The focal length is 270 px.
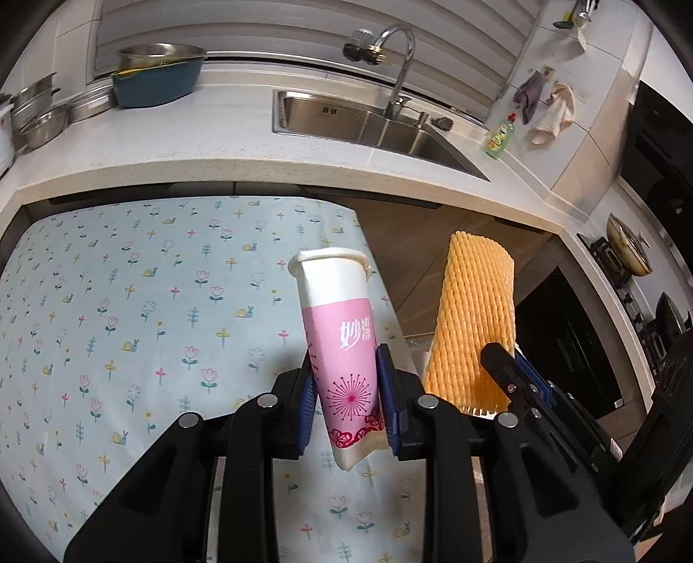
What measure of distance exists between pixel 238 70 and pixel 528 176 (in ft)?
3.689

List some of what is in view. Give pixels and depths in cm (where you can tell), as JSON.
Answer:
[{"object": "yellow foam fruit net", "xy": [474, 320]}, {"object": "squashed pink-and-white paper cup", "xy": [340, 346], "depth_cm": 9.5}]

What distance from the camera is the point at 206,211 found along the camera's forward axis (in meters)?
0.348

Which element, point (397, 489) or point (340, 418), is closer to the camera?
point (340, 418)

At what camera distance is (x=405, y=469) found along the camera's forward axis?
0.207m

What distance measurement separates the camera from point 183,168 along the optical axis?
319mm

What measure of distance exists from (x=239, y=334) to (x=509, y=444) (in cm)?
25.3

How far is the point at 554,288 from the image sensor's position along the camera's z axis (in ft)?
2.553

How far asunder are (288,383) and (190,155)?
386mm

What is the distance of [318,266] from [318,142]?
0.424m

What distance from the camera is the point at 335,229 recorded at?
398 mm

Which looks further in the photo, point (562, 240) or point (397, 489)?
point (562, 240)

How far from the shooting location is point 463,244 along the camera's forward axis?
198 mm

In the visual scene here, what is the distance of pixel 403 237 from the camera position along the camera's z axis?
0.598 m

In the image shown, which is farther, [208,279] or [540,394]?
[208,279]

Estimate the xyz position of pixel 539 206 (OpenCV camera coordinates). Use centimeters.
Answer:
(64.5, -25.1, 70.5)

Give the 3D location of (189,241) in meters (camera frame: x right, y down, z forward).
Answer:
(-0.210, -0.053, 0.307)

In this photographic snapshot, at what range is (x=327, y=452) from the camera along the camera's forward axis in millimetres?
204
